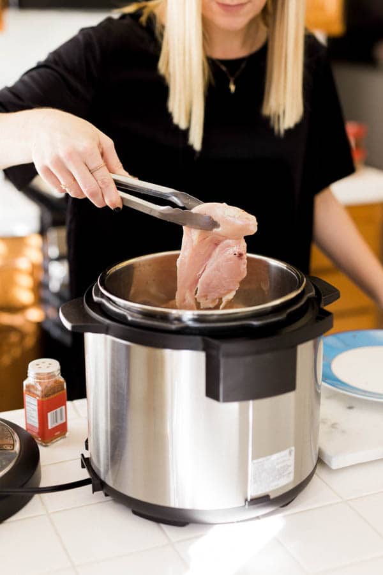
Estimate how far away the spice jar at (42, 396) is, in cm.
97.6
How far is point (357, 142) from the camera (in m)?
2.951
